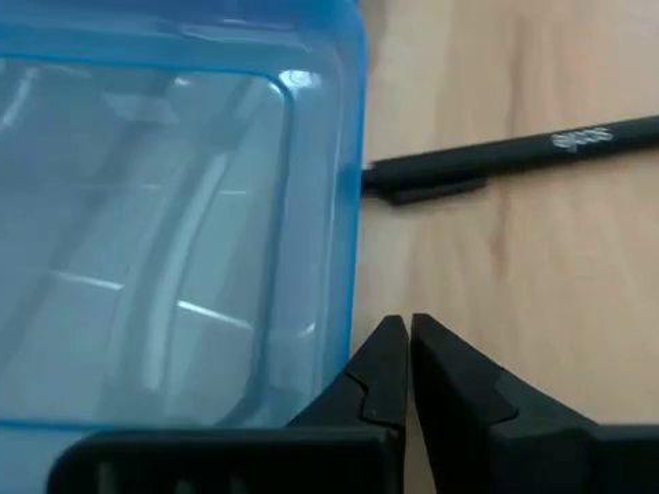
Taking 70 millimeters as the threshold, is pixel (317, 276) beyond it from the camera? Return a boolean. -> true
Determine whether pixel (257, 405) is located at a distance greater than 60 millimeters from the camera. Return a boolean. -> true
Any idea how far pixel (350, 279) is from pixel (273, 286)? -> around 20 millimeters
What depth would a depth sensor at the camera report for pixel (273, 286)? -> around 114 millimeters
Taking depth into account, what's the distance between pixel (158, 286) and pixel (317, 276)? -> around 40 millimeters
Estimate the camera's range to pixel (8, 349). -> around 111 millimeters
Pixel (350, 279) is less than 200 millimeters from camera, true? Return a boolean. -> true
